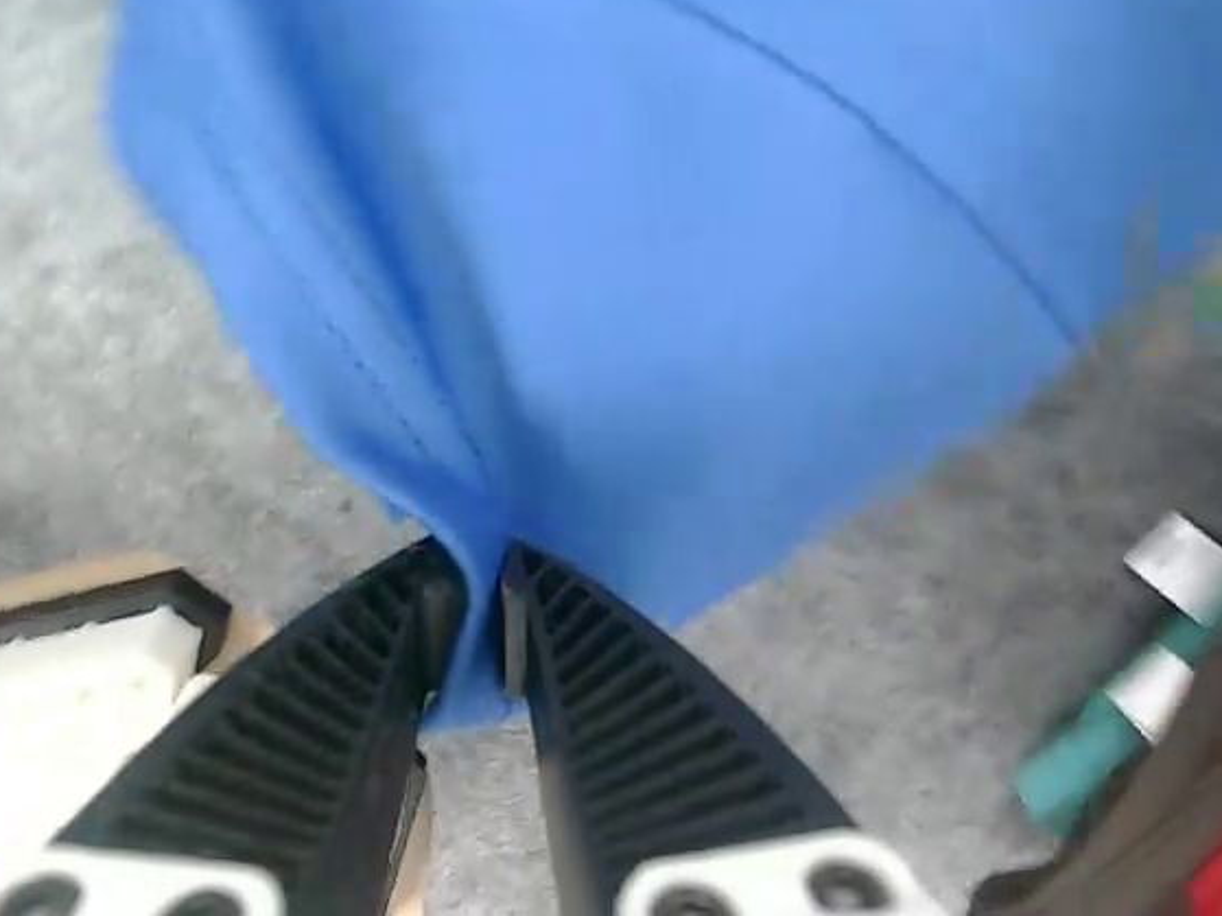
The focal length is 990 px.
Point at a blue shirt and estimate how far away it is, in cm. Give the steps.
Position in the image: (661, 239)
Endpoints: (215, 297), (1131, 297)
Apparent size = 1131 - 215 = 916 px
Actual size ~ 15.7 cm
Distance = focal length * actual size / apparent size = 990 * 15.7 / 916 = 17.0 cm
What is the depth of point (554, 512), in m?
0.178
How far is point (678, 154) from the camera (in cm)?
15.5
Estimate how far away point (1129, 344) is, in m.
0.178
